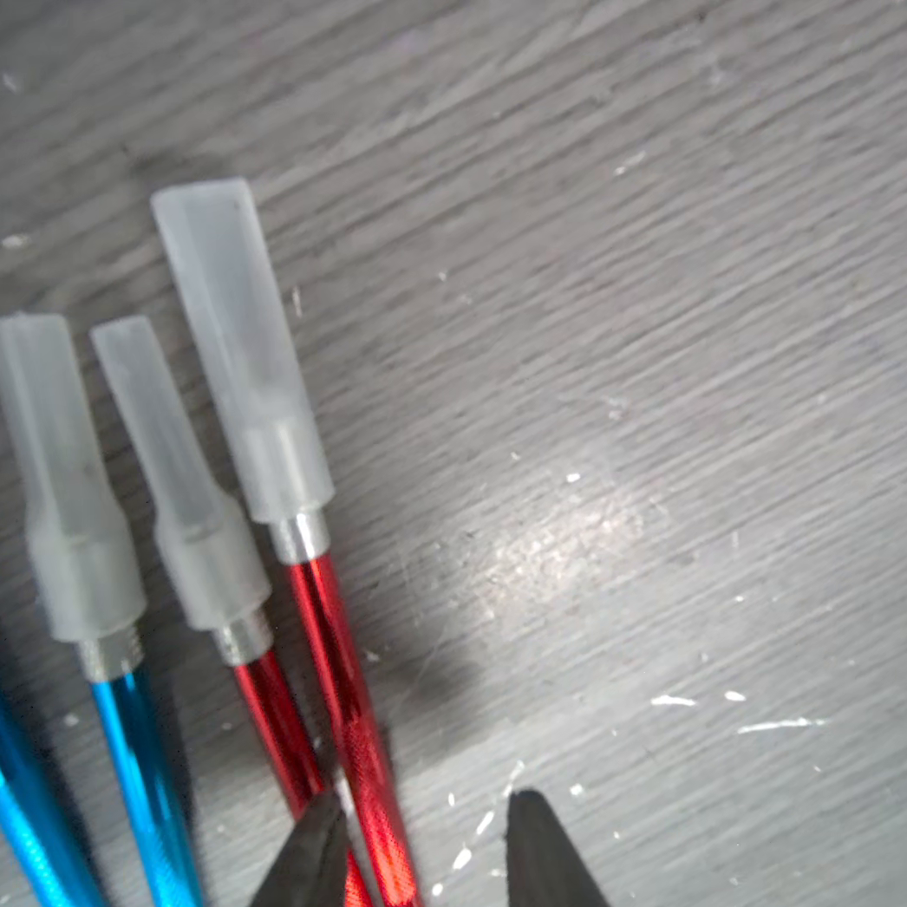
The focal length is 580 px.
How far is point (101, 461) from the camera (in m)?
0.08
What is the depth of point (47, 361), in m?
0.07
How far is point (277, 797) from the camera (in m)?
0.11
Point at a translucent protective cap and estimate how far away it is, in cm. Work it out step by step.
Location: (206, 214)
Opposite edges: (201, 361), (289, 336)
Apparent span = sqrt((289 - 201)^2 + (361 - 336)^2) = 91 px
Physical span: about 1.3 cm
Depth = focal length * physical span / apparent span = 580 * 1.3 / 91 = 8.3 cm
